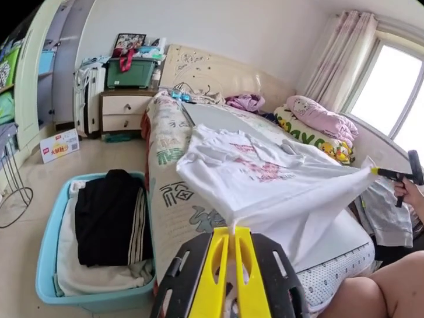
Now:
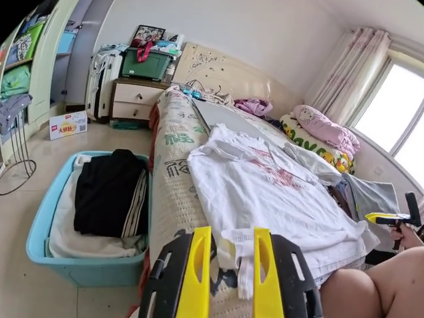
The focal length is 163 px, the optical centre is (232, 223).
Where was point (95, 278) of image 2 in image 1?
[108, 306]
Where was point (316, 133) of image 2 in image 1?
[312, 123]
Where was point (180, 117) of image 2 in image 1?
[171, 127]
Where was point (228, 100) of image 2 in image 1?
[219, 99]
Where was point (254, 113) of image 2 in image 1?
[247, 109]
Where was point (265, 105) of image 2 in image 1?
[257, 100]
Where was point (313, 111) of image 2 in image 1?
[307, 100]
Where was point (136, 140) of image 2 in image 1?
[131, 151]
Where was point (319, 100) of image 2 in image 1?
[311, 89]
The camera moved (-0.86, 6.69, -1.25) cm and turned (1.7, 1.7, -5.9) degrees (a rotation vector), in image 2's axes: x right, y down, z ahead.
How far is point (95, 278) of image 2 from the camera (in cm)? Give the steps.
In image 1: (108, 306)
Lens distortion: too large to triangulate
Depth ≈ 40.9 cm
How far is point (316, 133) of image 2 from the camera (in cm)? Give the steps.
In image 1: (312, 123)
Lens distortion: too large to triangulate
Depth ≈ 159.6 cm
